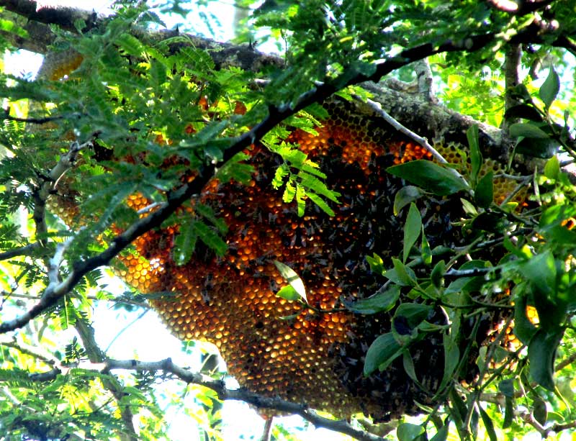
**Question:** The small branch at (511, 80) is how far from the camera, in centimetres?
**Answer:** It's about 81.0 centimeters away.

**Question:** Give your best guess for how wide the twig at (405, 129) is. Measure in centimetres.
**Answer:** Around 0.5 centimeters across.

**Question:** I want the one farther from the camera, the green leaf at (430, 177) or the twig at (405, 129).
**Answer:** The twig is deeper.

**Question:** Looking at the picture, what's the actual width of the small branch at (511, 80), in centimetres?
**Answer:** Just about 1.2 centimeters.

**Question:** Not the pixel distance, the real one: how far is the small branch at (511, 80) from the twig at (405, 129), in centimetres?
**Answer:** It comes to 9.6 centimeters.

